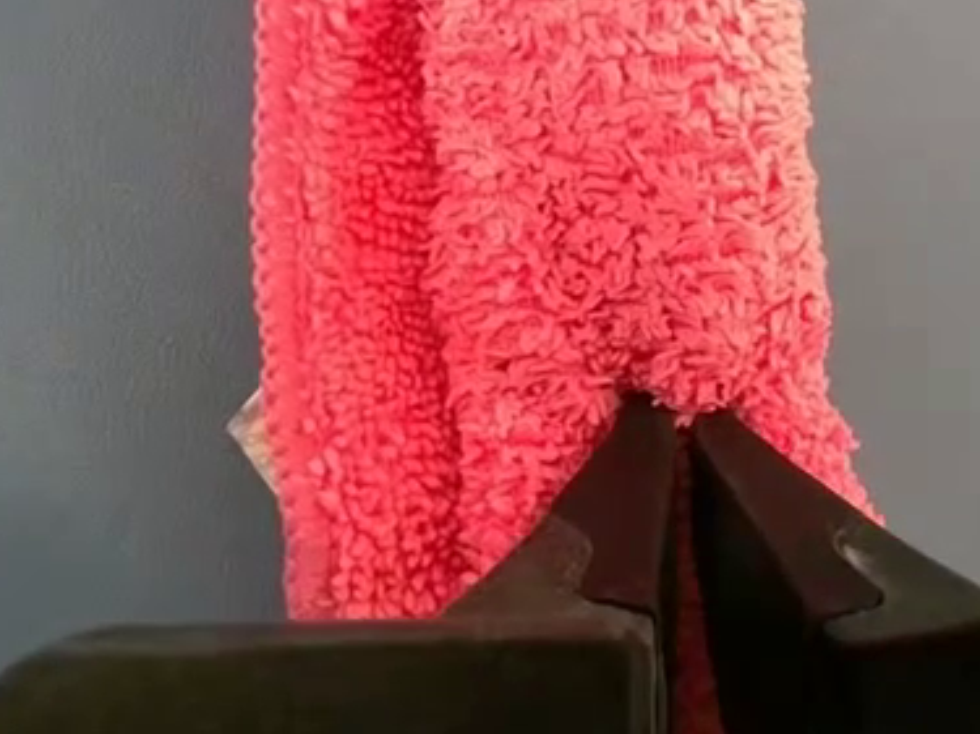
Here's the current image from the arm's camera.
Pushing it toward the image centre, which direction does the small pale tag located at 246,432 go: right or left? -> Right
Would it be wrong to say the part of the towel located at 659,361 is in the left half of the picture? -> Yes
